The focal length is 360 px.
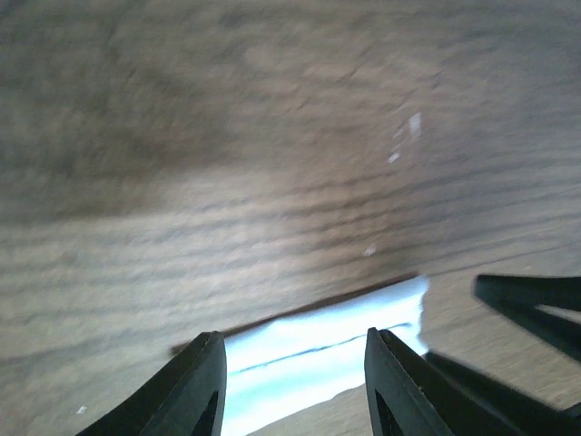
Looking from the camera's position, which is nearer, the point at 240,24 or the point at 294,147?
the point at 240,24

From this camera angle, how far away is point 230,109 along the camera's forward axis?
133mm

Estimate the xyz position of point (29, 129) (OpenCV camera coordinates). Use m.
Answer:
(-0.083, -0.029, 0.111)

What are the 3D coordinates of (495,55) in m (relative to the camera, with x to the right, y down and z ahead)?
(0.100, -0.082, 0.175)

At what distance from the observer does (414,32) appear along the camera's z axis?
15.4cm

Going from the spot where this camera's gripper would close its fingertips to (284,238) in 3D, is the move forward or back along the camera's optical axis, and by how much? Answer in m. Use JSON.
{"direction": "forward", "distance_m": 0.064}

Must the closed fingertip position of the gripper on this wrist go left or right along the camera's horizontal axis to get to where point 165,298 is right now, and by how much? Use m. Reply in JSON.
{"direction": "left", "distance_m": 0.053}

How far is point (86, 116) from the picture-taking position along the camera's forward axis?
0.380ft

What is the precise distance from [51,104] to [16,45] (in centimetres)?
1.7

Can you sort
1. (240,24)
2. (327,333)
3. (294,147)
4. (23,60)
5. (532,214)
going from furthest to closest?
1. (532,214)
2. (327,333)
3. (294,147)
4. (240,24)
5. (23,60)

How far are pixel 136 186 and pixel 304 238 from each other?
7.4 cm

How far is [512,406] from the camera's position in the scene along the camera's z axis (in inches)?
4.74

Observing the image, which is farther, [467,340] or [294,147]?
[467,340]

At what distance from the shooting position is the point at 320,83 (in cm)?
14.4

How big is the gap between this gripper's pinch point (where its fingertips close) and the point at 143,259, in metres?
0.075

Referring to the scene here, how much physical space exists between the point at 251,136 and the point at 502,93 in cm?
13.7

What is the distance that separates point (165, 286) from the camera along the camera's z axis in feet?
0.471

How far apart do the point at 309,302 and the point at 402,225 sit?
6.2cm

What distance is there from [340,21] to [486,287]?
0.137 m

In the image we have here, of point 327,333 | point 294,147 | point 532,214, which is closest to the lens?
point 294,147

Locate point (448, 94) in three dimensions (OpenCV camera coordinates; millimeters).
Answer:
(75, -61, 171)

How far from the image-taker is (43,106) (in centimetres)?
11.1

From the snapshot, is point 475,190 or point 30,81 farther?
point 475,190

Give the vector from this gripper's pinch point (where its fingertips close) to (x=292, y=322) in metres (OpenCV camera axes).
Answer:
(-0.001, 0.014, 0.076)

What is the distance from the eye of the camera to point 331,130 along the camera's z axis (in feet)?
0.499

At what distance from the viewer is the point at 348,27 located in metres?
0.142
